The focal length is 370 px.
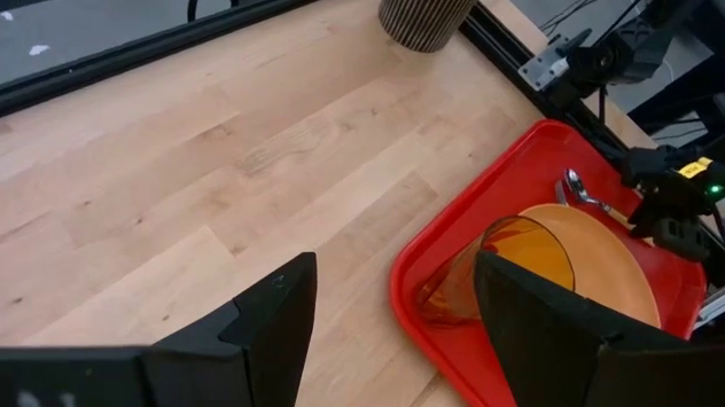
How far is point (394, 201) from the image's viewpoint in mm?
467

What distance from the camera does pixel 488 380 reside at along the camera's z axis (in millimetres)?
409

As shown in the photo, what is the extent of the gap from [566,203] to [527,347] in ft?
1.757

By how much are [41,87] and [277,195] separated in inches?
10.23

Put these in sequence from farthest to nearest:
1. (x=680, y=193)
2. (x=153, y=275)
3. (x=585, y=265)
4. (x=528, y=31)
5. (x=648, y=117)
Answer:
1. (x=648, y=117)
2. (x=528, y=31)
3. (x=585, y=265)
4. (x=680, y=193)
5. (x=153, y=275)

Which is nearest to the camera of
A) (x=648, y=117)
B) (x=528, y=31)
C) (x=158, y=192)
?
(x=158, y=192)

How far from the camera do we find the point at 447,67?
59.3 centimetres

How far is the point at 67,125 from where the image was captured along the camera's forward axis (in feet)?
1.269

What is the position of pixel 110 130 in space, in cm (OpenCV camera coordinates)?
(-27.1, -7.9, 39.8)

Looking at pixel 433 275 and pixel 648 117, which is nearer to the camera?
pixel 433 275

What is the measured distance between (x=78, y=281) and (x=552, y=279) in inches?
16.66

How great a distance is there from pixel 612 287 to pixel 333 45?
1.692 ft

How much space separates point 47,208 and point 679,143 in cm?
107.3

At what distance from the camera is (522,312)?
0.078 meters

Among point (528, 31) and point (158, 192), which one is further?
point (528, 31)

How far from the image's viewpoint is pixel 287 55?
0.506 m

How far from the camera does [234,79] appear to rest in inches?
18.41

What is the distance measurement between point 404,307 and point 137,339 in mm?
258

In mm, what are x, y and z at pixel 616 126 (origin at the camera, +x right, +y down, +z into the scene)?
(454, -137, 656)

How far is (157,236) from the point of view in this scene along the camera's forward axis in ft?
1.217

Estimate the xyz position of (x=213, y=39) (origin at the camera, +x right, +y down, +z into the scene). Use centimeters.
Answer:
(-19.3, -21.3, 48.2)

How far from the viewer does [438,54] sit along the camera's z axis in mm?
599

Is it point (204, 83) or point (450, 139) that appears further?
point (450, 139)
